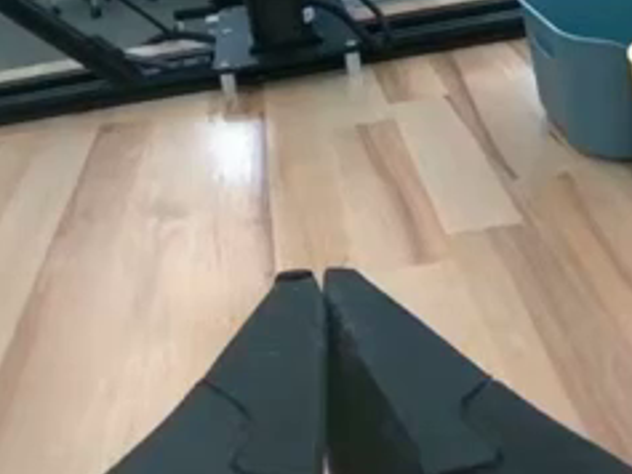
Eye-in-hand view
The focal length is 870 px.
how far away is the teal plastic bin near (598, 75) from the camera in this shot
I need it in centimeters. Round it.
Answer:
Depth: 49 cm.
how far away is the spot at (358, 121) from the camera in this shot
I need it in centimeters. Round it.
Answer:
Depth: 63 cm.
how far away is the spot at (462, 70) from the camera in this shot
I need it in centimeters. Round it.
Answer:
Depth: 69 cm.
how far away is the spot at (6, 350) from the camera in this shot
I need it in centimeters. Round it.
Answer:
Depth: 43 cm.
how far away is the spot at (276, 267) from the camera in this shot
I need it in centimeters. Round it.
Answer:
Depth: 47 cm.
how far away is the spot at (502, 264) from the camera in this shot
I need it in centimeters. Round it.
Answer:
Depth: 44 cm.
